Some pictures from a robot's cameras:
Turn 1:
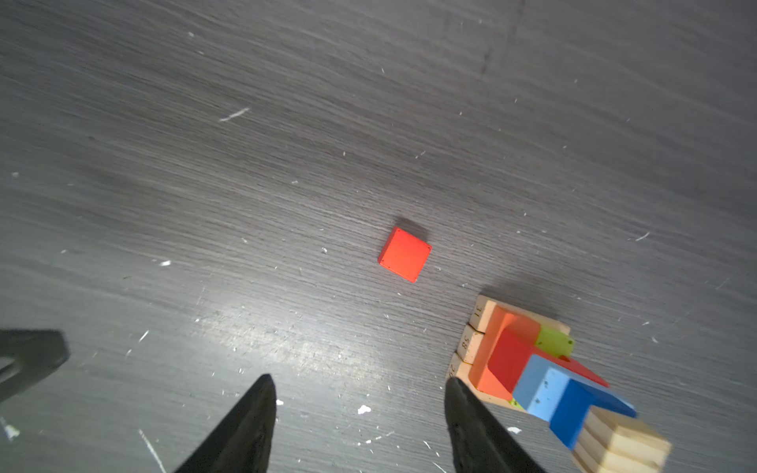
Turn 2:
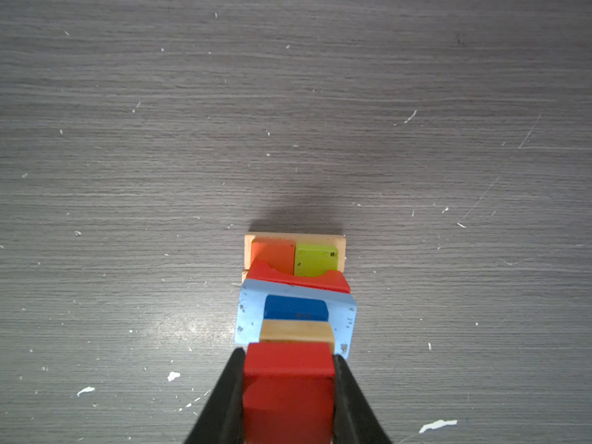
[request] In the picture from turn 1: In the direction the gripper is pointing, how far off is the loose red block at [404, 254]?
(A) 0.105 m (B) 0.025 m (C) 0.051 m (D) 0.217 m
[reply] A
